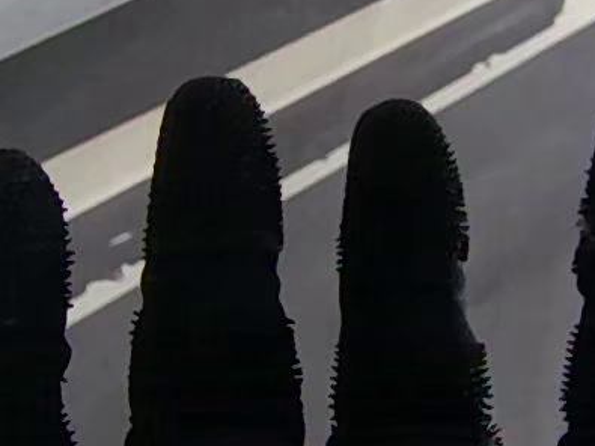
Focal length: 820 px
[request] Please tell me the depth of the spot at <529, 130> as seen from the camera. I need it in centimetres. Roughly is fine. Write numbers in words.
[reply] sixty-six centimetres
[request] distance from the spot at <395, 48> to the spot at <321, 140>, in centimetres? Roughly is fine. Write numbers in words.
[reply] nine centimetres
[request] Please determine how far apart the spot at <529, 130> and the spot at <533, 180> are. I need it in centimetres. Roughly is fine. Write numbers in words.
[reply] four centimetres
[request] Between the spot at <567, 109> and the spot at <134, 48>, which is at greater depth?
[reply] the spot at <567, 109>
